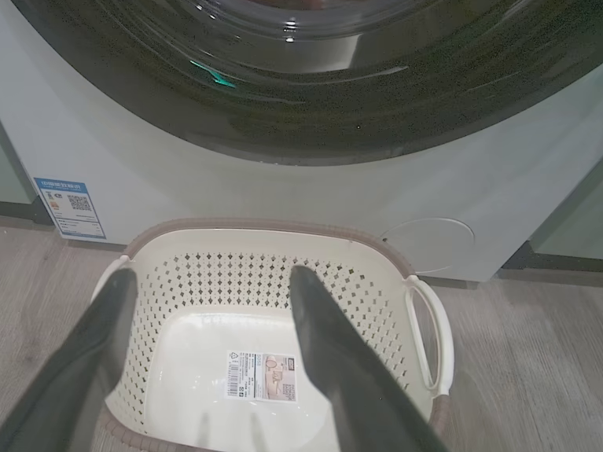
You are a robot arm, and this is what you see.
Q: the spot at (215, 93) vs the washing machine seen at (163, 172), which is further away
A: The washing machine seen at (163, 172)
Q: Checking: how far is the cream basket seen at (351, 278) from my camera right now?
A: 47.5 cm
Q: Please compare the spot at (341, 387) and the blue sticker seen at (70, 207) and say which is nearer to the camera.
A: The spot at (341, 387)
